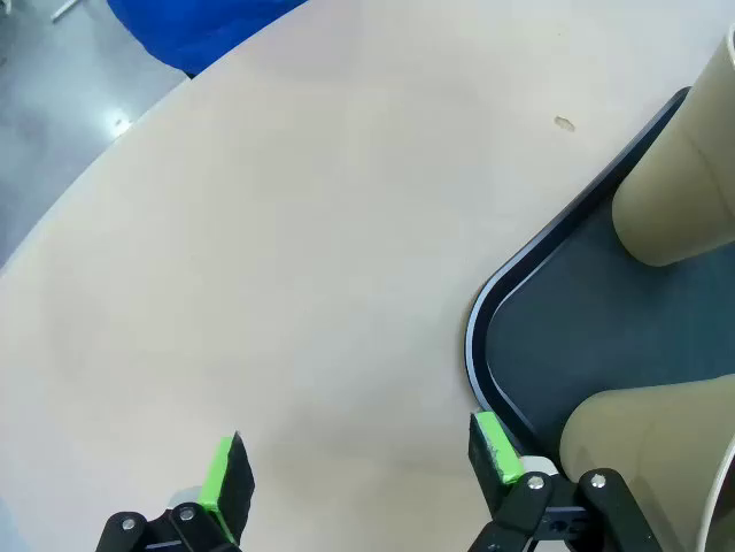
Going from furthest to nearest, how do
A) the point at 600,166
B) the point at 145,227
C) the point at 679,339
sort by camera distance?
the point at 145,227 > the point at 600,166 > the point at 679,339

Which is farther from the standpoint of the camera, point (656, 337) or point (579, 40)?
point (579, 40)

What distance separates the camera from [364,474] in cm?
23.1

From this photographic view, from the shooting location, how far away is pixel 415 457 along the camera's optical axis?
0.229m

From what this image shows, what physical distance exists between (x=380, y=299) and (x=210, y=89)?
21.9 centimetres

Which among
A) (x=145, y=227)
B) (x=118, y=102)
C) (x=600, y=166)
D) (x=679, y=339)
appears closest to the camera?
(x=679, y=339)

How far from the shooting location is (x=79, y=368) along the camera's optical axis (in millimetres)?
263

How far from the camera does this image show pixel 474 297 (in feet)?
0.798

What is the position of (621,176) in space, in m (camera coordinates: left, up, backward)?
(-0.177, 0.073, -0.245)

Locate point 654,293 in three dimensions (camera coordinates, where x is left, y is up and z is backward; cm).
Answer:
(-18.8, -0.8, -22.7)

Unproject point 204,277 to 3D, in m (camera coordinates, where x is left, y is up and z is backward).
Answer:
(0.108, 0.003, -0.264)

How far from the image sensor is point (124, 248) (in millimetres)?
276

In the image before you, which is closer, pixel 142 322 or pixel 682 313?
pixel 682 313

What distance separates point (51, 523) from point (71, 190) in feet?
0.978

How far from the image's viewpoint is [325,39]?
11.52 inches

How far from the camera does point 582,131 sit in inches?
10.05

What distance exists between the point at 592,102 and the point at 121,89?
1.822 metres

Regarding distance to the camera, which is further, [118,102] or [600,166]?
[118,102]

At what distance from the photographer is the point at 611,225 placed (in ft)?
0.790

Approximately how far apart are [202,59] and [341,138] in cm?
33.5

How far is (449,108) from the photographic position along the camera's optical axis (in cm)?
26.8

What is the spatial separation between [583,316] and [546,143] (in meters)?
0.119

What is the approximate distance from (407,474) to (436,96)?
0.250 meters
